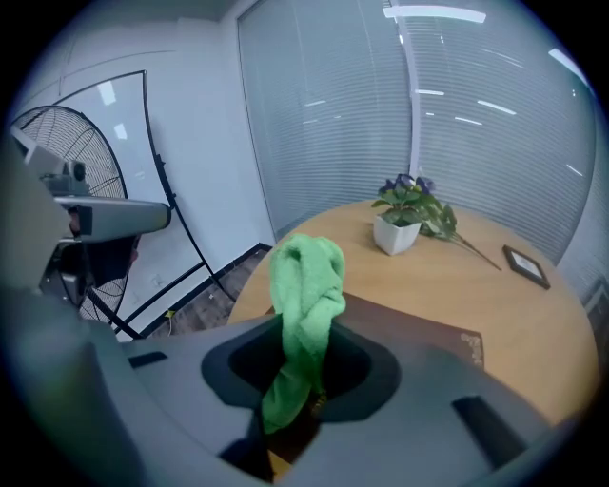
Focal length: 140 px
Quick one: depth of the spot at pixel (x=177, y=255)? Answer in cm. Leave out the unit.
96

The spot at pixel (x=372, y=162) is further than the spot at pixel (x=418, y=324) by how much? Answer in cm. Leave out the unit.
51

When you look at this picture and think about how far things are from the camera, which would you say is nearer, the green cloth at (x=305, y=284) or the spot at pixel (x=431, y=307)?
green cloth at (x=305, y=284)

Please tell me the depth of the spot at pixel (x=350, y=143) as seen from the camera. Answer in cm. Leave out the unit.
62

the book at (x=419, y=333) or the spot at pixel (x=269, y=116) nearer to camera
book at (x=419, y=333)

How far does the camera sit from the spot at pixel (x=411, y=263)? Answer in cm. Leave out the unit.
23

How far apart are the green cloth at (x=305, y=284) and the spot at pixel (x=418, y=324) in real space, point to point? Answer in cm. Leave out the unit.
11

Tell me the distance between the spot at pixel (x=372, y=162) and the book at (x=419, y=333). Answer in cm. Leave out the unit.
74

